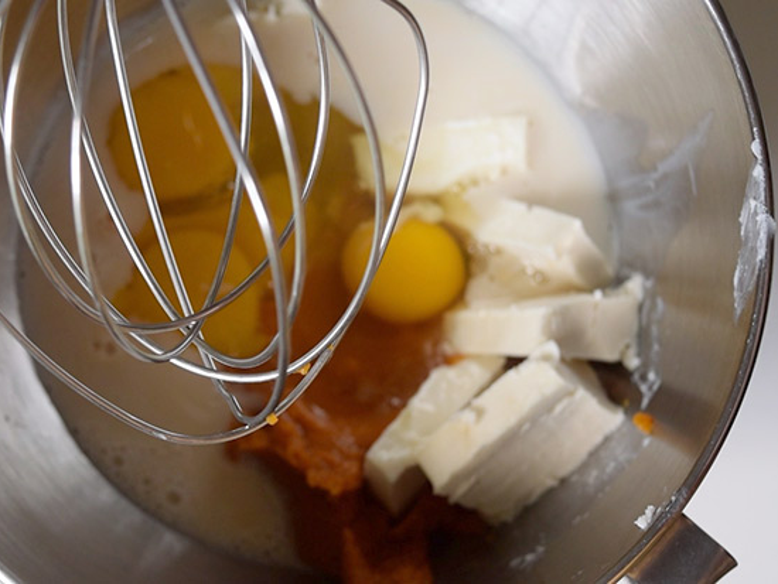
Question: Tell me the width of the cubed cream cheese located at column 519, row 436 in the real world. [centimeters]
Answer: Approximately 3 cm.

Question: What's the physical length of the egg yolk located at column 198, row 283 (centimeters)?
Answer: 4 cm, roughly.

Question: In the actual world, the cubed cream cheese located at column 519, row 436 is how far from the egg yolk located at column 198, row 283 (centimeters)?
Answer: Just about 9 cm.

